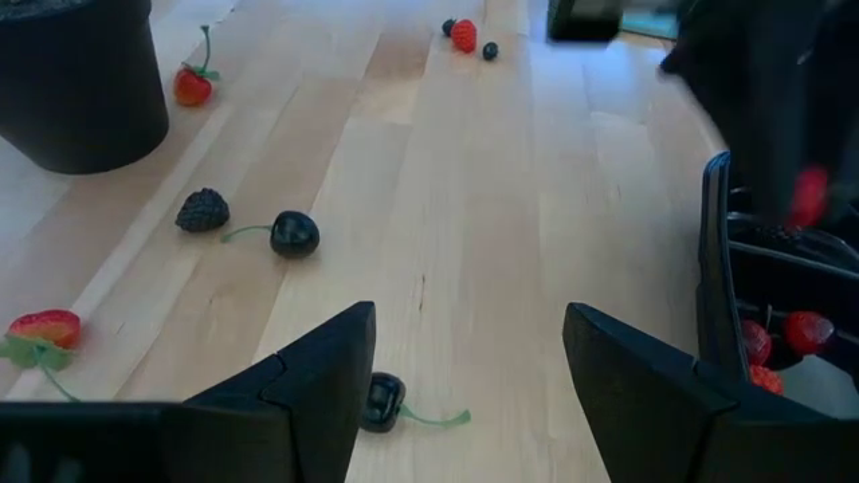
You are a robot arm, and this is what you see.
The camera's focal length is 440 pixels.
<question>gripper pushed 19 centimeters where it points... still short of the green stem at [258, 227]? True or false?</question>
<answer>False.</answer>
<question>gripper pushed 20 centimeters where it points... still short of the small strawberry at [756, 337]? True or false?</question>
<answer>False.</answer>
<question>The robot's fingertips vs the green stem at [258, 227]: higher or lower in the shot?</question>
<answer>Lower.</answer>
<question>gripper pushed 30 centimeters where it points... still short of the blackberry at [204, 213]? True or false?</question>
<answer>False.</answer>
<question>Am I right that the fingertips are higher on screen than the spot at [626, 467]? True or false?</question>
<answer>True.</answer>
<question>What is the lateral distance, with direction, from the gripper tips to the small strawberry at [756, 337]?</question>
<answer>Right by 15.3 centimeters.</answer>
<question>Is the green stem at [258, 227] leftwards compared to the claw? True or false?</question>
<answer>True.</answer>
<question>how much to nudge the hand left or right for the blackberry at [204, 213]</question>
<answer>Left by 13.4 centimeters.</answer>
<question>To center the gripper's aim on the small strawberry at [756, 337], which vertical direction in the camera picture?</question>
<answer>Down.</answer>
